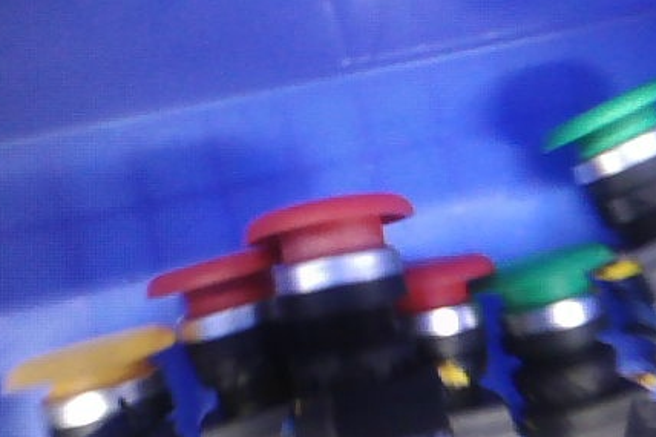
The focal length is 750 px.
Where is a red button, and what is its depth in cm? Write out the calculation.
Position in the image: (333, 226)
Edge pixels: (249, 242), (412, 212)
Size in the image = √((412 - 249)² + (242 - 212)²) = 166 px
Physical size ≈ 3.6 cm
Distance from the camera = focal length × physical size / size in the image = 750 × 3.6 / 166 = 16.3 cm
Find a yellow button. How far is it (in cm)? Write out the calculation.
Position in the image: (104, 362)
Edge pixels: (84, 341), (96, 388)
Size in the image = √((96 - 84)² + (388 - 341)²) = 49 px
Physical size ≈ 1.1 cm
Distance from the camera = focal length × physical size / size in the image = 750 × 1.1 / 49 = 16.8 cm
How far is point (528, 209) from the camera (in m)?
0.218
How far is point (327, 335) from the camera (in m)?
0.157
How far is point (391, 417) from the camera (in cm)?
15.5
